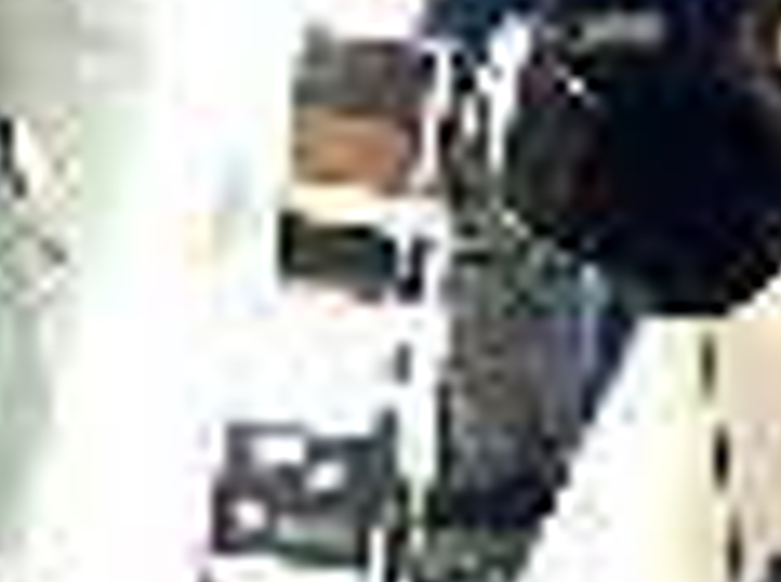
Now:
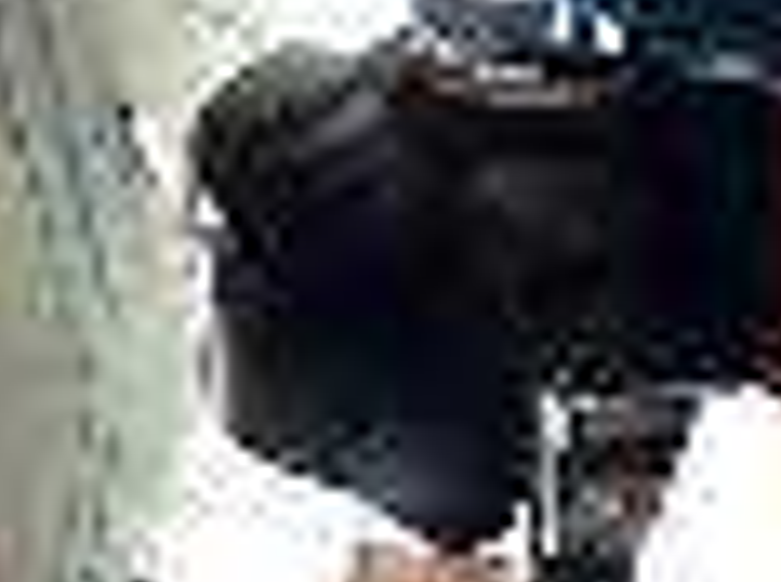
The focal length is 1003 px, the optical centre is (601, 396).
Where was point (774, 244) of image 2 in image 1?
out of view
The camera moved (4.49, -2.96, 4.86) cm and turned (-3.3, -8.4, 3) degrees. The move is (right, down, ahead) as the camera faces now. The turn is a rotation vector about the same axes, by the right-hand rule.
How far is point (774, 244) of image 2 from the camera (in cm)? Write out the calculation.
Match in image 1: out of view, so can't triangulate
Estimated depth ≈ 8.5 cm
